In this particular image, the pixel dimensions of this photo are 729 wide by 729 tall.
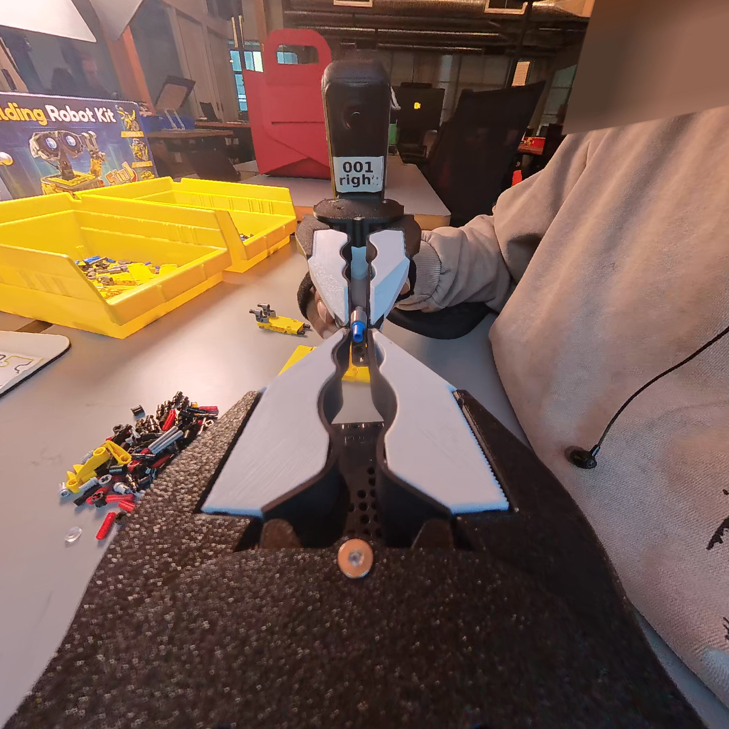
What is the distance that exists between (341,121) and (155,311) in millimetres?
319

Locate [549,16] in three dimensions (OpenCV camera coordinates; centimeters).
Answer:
(267.1, -501.6, 440.4)

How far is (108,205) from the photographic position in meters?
0.483

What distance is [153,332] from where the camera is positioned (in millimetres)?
373

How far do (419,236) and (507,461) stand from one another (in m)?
0.184

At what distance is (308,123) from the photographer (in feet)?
2.913

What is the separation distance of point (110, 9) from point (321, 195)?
1.429ft

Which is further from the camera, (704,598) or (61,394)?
(61,394)

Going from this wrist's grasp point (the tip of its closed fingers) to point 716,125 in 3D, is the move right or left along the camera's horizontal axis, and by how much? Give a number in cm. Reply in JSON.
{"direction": "right", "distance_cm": 20.5}

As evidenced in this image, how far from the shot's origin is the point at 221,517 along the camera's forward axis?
0.205 feet

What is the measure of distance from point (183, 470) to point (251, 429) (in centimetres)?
1.8

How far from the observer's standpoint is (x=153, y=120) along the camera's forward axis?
2561 millimetres

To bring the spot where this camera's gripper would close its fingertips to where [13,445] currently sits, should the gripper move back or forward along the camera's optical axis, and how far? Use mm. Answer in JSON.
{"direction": "forward", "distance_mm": 89}

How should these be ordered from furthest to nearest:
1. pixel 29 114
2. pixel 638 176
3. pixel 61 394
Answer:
pixel 29 114 → pixel 61 394 → pixel 638 176

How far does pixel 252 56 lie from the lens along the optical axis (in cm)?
442.9

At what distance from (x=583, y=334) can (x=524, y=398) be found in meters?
0.071

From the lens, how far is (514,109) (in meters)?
0.954

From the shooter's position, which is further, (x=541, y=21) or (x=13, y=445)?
(x=541, y=21)

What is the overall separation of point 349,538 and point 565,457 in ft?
0.537

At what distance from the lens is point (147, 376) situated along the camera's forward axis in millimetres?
311

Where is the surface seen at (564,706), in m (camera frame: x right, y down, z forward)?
(0.025, 0.043, 0.038)

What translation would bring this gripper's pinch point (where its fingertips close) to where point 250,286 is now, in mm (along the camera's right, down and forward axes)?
(-183, -111, 337)

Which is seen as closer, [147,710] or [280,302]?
[147,710]

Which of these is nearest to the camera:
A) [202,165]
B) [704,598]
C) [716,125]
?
[704,598]

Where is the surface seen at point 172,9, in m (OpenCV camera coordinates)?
(-2.315, -4.271, 3.681)

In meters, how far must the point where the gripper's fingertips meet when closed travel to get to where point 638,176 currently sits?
0.231

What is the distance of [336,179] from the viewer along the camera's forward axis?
0.251 m
